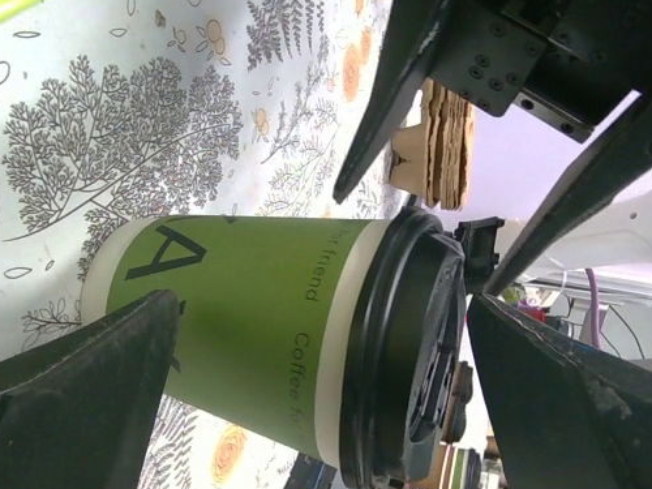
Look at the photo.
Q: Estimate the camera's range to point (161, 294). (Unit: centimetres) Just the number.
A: 13.9
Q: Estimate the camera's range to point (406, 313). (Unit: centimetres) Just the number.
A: 13.3
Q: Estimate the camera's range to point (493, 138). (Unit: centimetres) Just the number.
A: 84.9
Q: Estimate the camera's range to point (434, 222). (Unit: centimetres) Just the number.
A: 16.1
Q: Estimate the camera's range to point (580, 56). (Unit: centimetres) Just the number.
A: 18.3
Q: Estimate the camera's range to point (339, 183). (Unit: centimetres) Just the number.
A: 20.9
